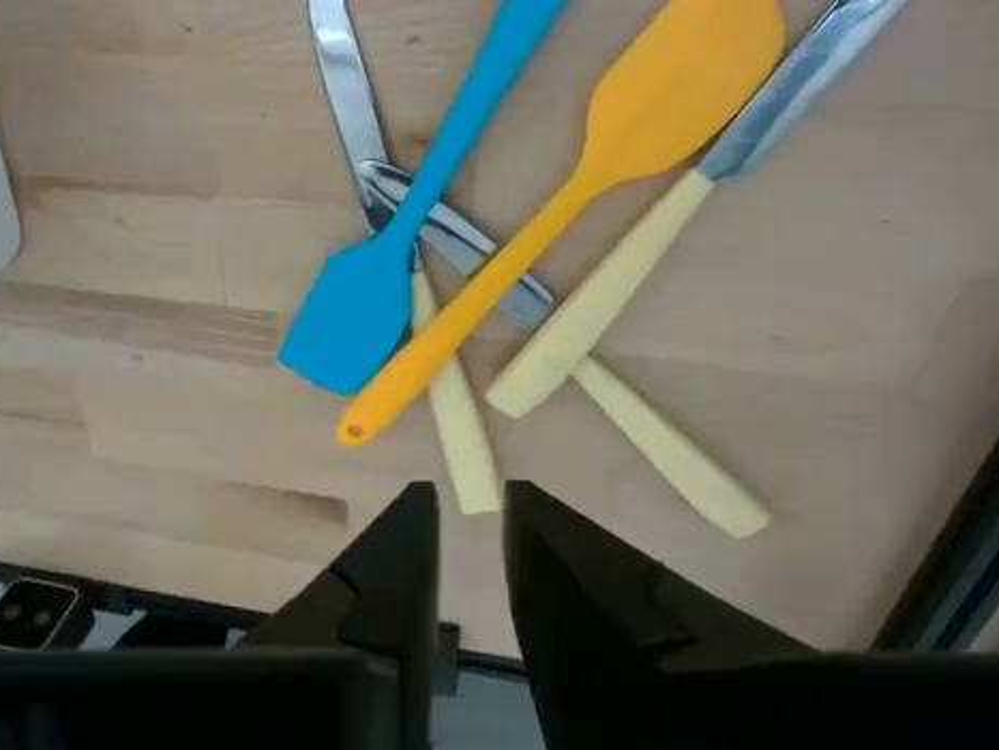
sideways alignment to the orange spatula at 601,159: 0.056 m to the right
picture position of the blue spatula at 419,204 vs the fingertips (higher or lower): higher
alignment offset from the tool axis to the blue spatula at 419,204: 0.004 m to the left, then 0.031 m up
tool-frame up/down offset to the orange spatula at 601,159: 0.046 m up
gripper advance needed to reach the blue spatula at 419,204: 0.157 m
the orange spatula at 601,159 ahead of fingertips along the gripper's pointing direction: 0.147 m
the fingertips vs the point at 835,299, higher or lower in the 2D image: lower
